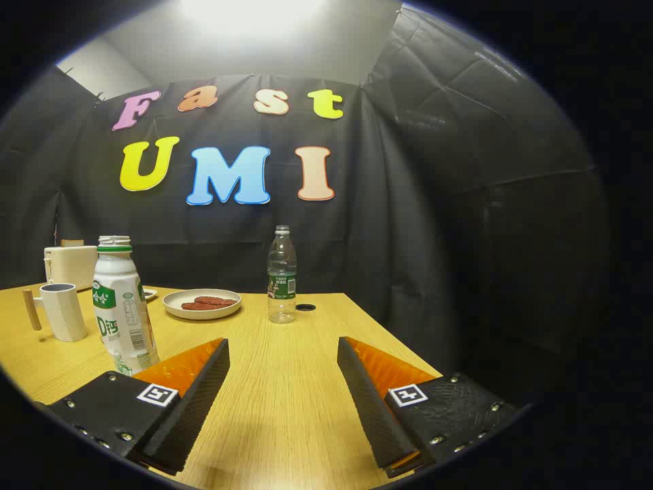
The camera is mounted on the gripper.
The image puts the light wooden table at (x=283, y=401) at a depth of 0.176 m.
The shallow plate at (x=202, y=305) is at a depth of 0.430 m.
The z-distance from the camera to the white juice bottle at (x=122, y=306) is 0.129 m.
